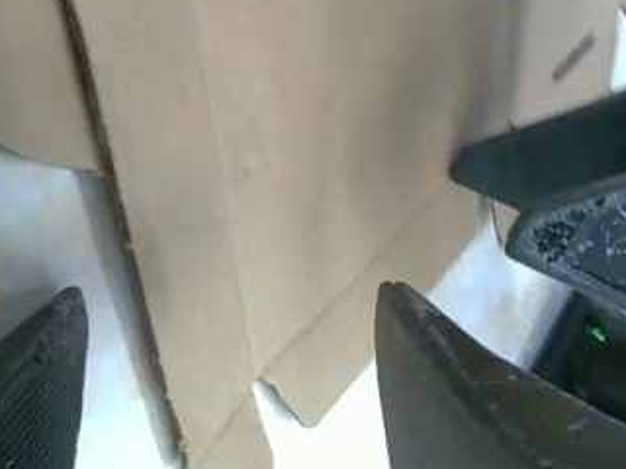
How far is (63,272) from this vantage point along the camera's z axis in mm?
149

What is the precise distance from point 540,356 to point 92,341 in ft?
0.978

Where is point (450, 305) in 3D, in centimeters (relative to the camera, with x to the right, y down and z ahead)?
(4.9, 2.5, 31.2)

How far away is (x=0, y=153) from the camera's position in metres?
0.132

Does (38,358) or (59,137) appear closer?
(38,358)

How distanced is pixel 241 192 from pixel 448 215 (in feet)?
0.399

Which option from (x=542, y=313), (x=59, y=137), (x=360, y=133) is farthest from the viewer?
(x=542, y=313)

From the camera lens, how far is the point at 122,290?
0.163m

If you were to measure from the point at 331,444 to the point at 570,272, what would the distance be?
0.093 m

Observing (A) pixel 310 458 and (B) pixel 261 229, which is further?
(A) pixel 310 458

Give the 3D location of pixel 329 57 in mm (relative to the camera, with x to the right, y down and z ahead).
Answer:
(4, -44, 208)

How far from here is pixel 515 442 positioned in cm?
8.3

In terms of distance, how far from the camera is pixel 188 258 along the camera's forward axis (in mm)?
175

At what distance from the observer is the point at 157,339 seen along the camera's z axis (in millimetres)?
171

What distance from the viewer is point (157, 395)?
0.177 m

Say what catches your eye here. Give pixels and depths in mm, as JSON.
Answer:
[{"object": "box", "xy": [274, 18], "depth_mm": 185}]

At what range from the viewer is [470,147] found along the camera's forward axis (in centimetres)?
27.0

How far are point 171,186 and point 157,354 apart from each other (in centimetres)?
3.5
